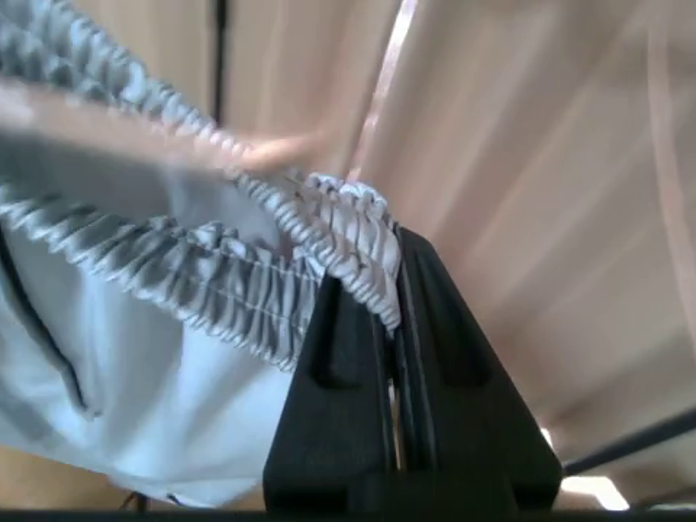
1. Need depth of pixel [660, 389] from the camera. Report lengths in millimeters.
That's 859 mm.
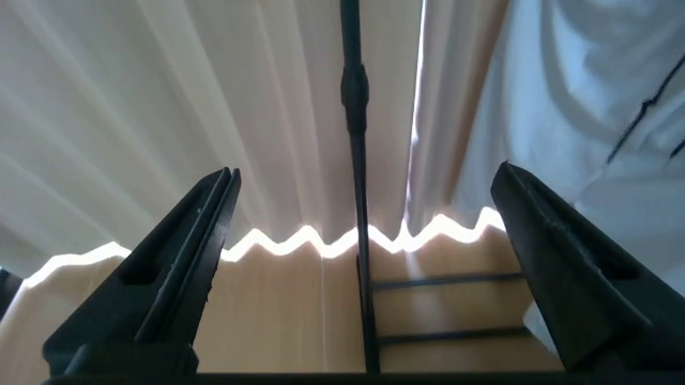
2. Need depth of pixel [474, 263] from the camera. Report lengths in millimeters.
That's 1152 mm.
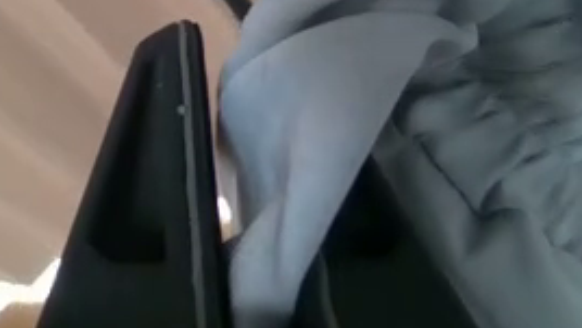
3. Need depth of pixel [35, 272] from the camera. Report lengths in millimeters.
That's 1550 mm.
